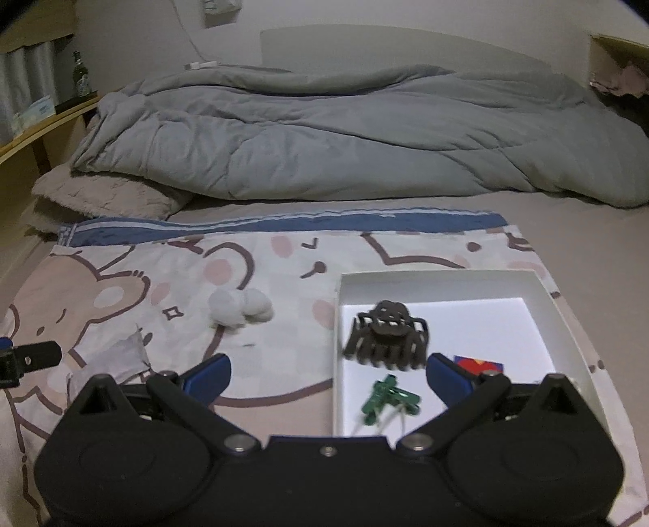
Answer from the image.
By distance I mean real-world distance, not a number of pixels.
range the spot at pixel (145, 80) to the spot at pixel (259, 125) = 471 millimetres
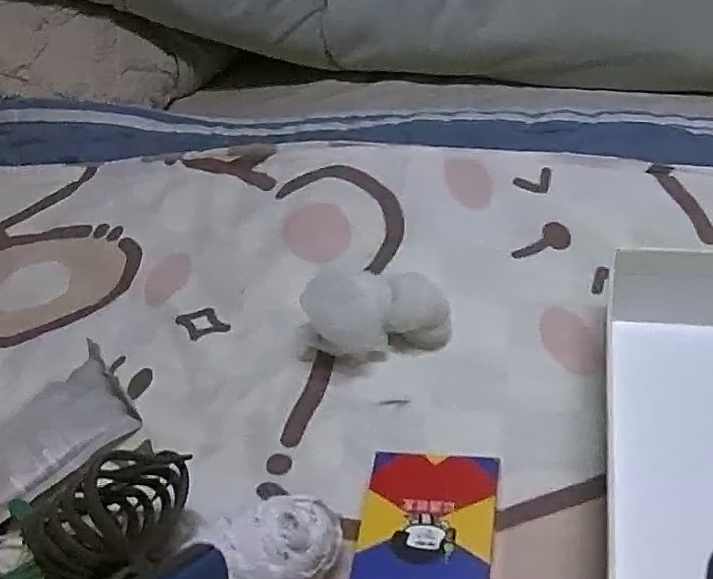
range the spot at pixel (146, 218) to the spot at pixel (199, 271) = 75 millimetres
